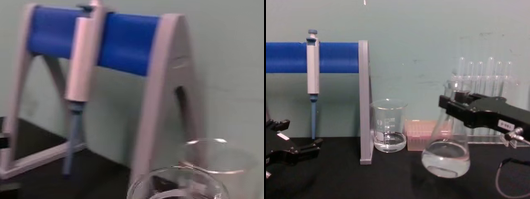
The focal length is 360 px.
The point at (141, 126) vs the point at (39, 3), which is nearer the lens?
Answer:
point at (141, 126)
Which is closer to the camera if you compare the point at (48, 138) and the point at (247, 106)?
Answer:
point at (247, 106)
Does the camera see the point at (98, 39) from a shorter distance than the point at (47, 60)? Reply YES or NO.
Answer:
YES
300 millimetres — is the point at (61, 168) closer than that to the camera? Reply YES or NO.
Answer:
NO
